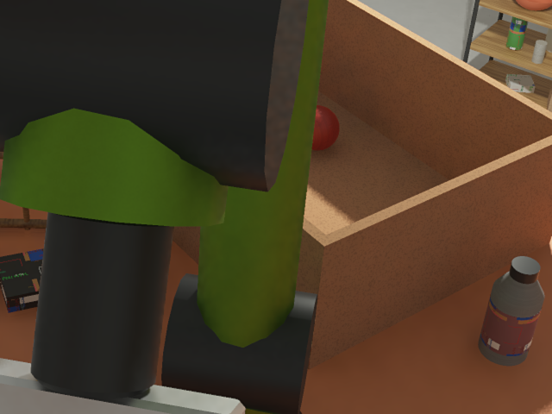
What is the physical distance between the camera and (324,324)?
107.1 cm

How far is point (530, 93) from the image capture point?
3.438m

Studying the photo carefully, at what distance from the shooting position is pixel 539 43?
10.644ft

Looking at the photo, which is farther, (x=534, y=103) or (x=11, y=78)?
(x=534, y=103)

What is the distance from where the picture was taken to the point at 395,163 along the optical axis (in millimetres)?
1425

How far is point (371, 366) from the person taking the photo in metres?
1.109

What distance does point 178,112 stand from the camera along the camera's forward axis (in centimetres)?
33.6

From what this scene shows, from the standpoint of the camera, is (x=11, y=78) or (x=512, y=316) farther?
(x=512, y=316)

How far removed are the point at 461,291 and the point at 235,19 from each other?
94.0 cm

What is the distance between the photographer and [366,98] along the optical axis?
148.7cm

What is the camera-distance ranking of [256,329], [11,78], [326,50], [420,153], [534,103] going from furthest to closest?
[326,50] → [420,153] → [534,103] → [256,329] → [11,78]

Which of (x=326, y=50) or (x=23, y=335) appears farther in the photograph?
(x=326, y=50)

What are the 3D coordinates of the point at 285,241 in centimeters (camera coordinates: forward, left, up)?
(80.8, -0.8, -2.7)

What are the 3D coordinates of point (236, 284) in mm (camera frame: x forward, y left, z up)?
(820, 31, -62)

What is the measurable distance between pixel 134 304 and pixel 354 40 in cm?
113.9

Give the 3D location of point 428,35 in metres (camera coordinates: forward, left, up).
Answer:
(3.758, -0.559, 0.629)

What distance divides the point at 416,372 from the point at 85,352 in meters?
0.781

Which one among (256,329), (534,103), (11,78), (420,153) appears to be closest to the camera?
(11,78)

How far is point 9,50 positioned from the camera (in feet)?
1.098

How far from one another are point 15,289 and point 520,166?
58.1 cm

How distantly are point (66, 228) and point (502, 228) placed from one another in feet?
2.976

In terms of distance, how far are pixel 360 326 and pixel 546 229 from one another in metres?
0.312

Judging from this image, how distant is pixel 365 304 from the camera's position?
1.102 m
